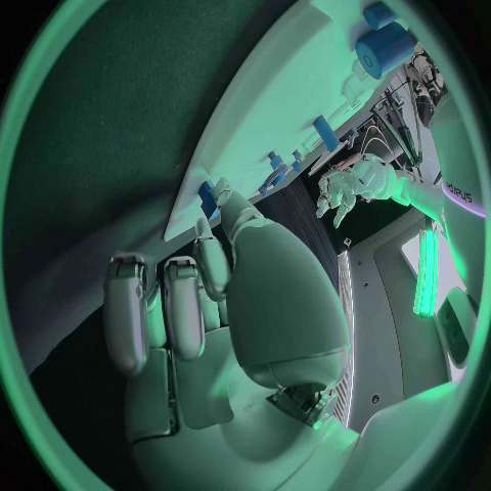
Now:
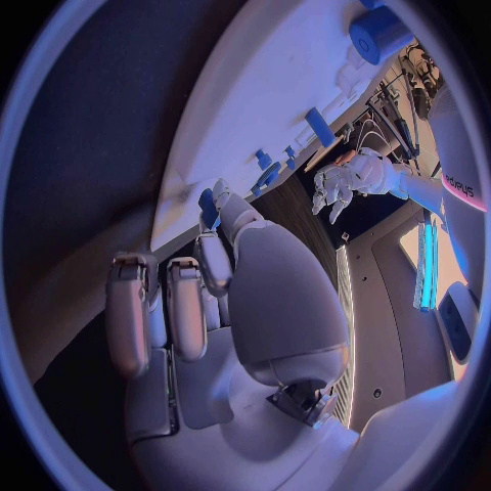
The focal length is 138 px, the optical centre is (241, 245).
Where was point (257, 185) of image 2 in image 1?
[264, 185]
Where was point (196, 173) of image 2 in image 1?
[220, 167]
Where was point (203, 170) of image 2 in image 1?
[225, 165]
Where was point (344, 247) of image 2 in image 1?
[346, 252]
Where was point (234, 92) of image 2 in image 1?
[259, 102]
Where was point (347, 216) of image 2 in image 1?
[350, 222]
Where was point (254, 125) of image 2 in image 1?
[270, 130]
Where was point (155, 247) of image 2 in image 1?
[170, 236]
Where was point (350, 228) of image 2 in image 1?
[352, 234]
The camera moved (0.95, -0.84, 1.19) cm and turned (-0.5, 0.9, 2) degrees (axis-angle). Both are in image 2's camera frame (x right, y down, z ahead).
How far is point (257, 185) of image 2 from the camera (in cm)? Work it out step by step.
Same point in image 1: (264, 185)
Lens distortion: too large to triangulate
Depth by eye ≈ 28.8 cm
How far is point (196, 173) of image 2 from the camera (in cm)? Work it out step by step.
Same point in image 1: (220, 167)
Lens distortion: too large to triangulate
Depth by eye ≈ 7.8 cm
